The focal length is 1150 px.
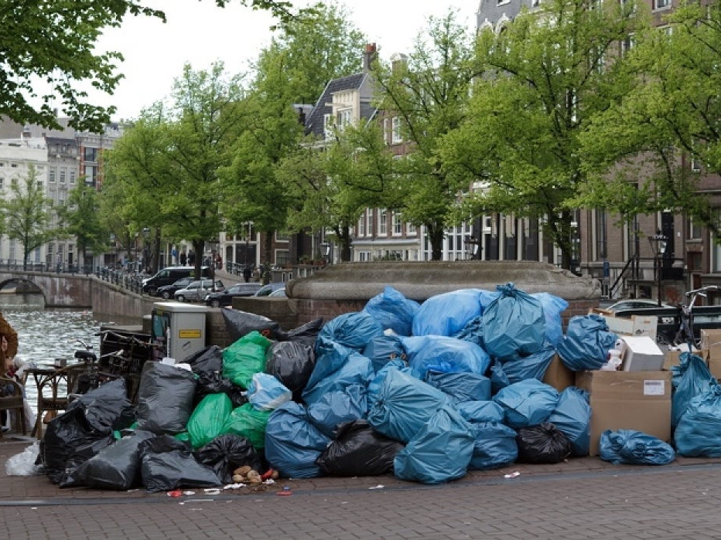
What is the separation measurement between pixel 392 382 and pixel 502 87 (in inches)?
972

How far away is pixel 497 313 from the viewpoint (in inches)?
398

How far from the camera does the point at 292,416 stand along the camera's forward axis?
920cm

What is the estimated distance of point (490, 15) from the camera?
5232cm

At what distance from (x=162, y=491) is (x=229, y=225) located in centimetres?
4554

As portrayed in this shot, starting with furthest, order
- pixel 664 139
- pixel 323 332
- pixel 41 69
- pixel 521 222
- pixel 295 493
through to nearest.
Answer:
pixel 521 222, pixel 664 139, pixel 41 69, pixel 323 332, pixel 295 493

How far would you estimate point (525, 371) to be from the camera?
989 cm

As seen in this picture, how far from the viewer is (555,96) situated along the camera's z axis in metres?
32.8

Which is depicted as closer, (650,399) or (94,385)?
(650,399)

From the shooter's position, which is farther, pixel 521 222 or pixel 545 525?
pixel 521 222

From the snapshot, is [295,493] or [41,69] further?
[41,69]

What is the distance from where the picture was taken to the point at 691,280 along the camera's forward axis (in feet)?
129

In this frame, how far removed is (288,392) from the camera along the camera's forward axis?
957 cm

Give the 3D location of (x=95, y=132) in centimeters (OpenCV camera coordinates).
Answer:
(-387, -201, 1678)

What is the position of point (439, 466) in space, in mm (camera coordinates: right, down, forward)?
(590, 1468, 8555)

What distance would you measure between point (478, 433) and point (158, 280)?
56.3 metres

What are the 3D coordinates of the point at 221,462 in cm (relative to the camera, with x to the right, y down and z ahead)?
(-108, 149, 891)

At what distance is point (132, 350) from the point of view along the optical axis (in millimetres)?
12303

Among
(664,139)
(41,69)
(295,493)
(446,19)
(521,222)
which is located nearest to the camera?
(295,493)

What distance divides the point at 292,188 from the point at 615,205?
22.5m

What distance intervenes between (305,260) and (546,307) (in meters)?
47.6

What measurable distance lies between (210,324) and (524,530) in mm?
5756

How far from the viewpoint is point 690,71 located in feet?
94.5
